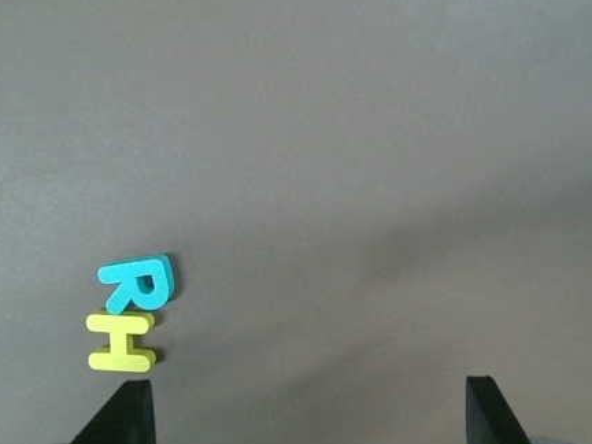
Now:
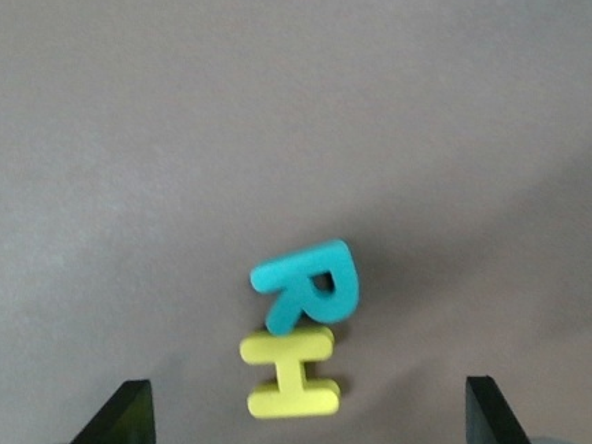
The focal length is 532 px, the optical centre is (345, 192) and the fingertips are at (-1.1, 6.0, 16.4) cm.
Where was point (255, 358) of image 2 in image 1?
[96, 328]
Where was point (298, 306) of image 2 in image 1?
[128, 296]
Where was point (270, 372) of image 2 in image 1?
[106, 339]
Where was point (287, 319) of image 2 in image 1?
[120, 304]
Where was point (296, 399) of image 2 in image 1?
[122, 360]
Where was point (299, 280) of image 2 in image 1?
[130, 278]
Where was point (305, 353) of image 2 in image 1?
[130, 329]
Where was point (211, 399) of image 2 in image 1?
[65, 353]
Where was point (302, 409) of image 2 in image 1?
[125, 366]
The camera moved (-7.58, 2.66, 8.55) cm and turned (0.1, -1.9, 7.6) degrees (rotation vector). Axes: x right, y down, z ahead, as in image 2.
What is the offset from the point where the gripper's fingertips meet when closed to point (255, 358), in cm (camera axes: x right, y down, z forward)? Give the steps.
In image 1: (96, 328)
Lens distortion: small
Corrected for the turn = (96, 328) rotated by (-0.1, 1.9, -7.6) degrees = (137, 357)
Shift in x = 137 - 255 = -118 px
Pixels from centre = 137 - 345 = -208 px
Depth = (focal length · move right - pixels from centre · move ahead) / shift = (532 · (-7.58) - (-208) · 8.55) / (-118) = (-4032.56 - (-1778.4)) / (-118) = -2254.16 / (-118) = 19.1 cm
Right of the camera = (x - centre x) · depth / focal length = (255 - 345) · 19.1 / 532 = -3.2 cm
Down from the camera = (y - centre y) · depth / focal length = (358 - 192) · 19.1 / 532 = 6.0 cm
Offset = (right, down, depth) - fingertips = (-3.2, 6.0, 19.1) - (-1.1, 6.0, 16.4) = (-2.1, 0.0, 2.7) cm
Between the fingers? no
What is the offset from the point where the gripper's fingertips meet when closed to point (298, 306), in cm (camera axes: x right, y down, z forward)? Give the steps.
In image 1: (128, 296)
Lens distortion: small
Corrected for the turn = (128, 296) rotated by (-0.1, 1.9, -7.6) degrees = (164, 322)
Shift in x = 164 - 298 = -134 px
Pixels from centre = 164 - 345 = -181 px
Depth = (focal length · move right - pixels from centre · move ahead) / shift = (532 · (-7.58) - (-181) · 8.55) / (-134) = (-4032.56 - (-1547.55)) / (-134) = -2485.01 / (-134) = 18.5 cm
Right of the camera = (x - centre x) · depth / focal length = (298 - 345) · 18.5 / 532 = -1.6 cm
Down from the camera = (y - centre y) · depth / focal length = (306 - 192) · 18.5 / 532 = 4.0 cm
Offset = (right, down, depth) - fingertips = (-1.6, 4.0, 18.5) - (-1.1, 6.0, 16.4) = (-0.5, -2.0, 2.1) cm
Between the fingers? no
